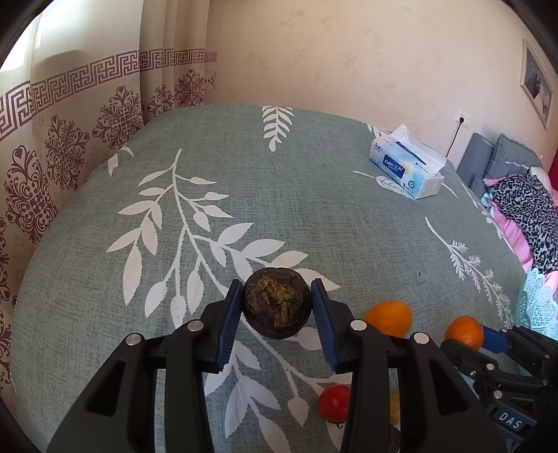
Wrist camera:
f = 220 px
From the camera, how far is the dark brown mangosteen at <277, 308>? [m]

0.105 m

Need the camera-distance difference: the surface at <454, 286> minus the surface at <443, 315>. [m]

0.025 m

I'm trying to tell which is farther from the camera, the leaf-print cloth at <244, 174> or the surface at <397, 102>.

the surface at <397, 102>

